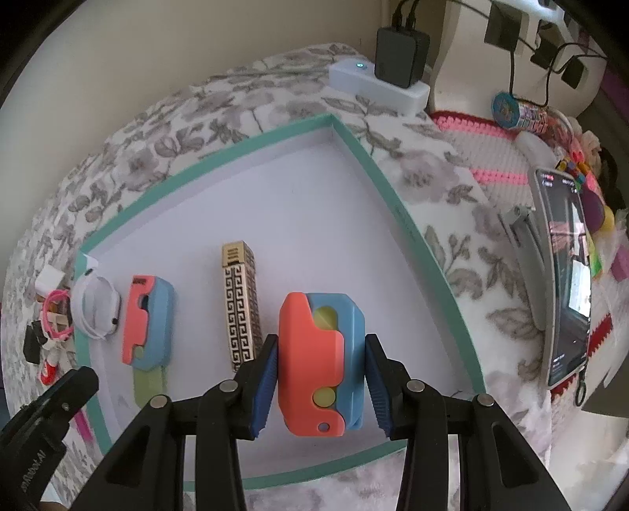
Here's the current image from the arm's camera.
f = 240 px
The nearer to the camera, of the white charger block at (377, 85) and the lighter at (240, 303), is the lighter.
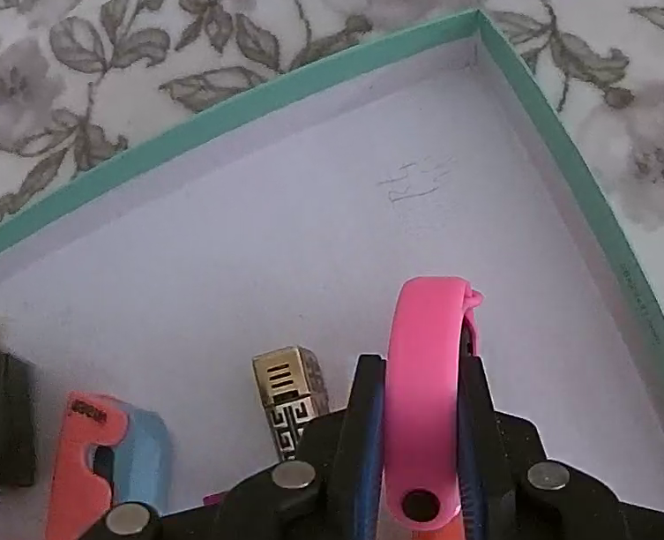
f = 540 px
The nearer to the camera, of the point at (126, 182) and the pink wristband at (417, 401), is the pink wristband at (417, 401).
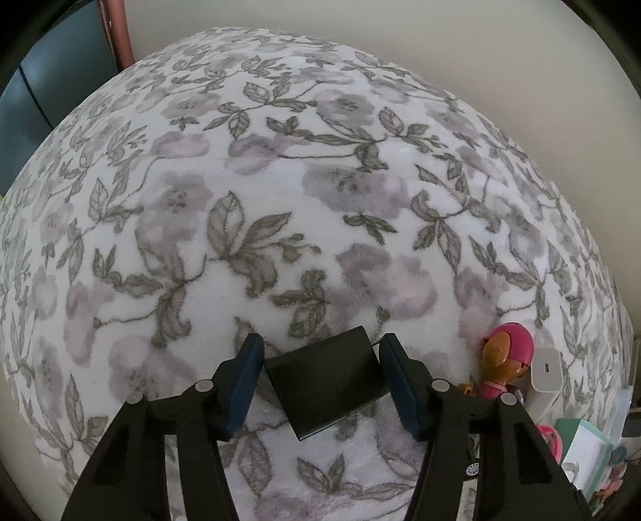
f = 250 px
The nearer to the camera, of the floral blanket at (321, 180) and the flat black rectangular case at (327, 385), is the flat black rectangular case.
